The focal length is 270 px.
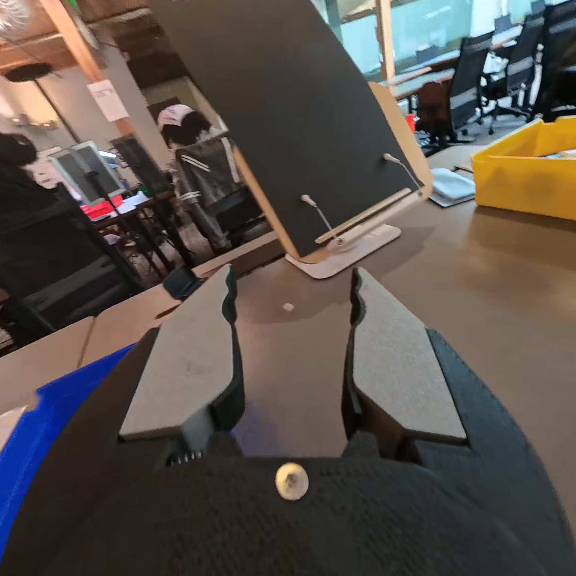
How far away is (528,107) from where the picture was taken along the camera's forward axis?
3.263 metres

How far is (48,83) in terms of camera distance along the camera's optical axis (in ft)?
14.745

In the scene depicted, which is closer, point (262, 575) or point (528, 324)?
point (262, 575)

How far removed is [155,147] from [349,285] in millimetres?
5569

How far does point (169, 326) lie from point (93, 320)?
74.2cm

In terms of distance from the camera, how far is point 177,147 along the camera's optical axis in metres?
1.758

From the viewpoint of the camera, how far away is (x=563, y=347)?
285 mm

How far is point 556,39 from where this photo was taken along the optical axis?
1.589 metres

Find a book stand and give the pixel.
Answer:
(286, 126)

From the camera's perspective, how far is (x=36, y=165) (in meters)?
1.699

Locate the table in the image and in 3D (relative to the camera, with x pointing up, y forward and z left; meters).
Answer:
(496, 301), at (-0.019, 0.359, -0.283)

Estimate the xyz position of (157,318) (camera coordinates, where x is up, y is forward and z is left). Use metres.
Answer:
(-0.068, 0.601, 0.284)

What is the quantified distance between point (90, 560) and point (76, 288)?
69.21 inches

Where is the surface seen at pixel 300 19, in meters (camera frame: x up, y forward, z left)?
(0.482, 0.496, -0.024)

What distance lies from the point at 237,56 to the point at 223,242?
1.442 meters

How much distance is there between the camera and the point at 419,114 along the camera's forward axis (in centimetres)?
259.7

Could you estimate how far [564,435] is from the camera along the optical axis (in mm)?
226

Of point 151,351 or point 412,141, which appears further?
point 412,141

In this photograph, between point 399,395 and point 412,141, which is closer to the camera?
point 399,395
